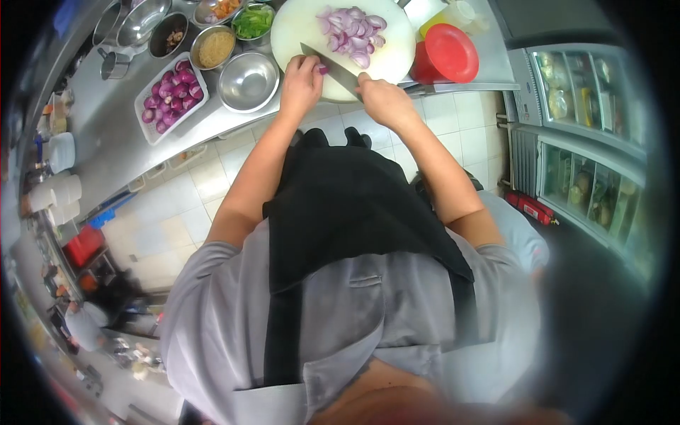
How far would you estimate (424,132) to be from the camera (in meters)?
0.328

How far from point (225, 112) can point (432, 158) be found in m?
0.578

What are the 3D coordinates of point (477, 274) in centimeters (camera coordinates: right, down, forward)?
(15.7, 7.7, 18.5)

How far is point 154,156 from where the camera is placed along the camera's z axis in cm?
60.0

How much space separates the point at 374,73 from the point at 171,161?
132.2 cm

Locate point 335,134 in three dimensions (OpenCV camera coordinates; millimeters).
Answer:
(30, -437, 1342)

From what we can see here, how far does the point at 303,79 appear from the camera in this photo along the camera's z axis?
14.96 inches

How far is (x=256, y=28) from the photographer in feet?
1.319

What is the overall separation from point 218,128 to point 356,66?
443 millimetres

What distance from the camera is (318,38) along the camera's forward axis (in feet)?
1.359

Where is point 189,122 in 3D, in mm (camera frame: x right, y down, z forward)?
(-461, -264, 566)

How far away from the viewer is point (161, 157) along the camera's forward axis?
60.1 cm

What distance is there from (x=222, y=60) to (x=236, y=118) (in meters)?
0.186

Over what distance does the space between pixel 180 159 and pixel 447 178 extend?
1.442 m

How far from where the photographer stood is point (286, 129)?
415 millimetres

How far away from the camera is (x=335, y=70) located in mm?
414

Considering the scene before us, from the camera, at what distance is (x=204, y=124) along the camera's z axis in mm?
575
